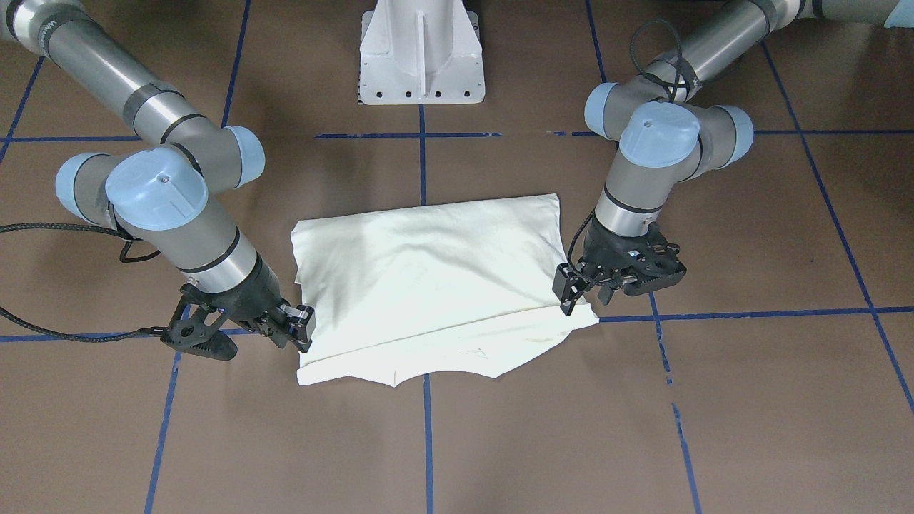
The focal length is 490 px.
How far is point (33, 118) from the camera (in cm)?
96.7
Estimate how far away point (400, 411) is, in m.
0.78
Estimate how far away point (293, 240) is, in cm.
86.9
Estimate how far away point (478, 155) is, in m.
0.98
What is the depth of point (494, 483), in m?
0.73
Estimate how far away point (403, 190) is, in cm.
93.6
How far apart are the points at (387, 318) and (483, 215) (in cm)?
25.8
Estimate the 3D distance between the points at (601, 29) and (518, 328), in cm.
76.0
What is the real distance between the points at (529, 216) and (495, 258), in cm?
10.1
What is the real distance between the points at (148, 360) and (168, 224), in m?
0.44
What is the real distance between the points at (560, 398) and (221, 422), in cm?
52.8
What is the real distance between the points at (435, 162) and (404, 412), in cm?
47.5
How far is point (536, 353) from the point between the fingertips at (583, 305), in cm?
11.4
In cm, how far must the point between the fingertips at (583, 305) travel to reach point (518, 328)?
11.5
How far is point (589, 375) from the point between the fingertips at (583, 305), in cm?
12.6
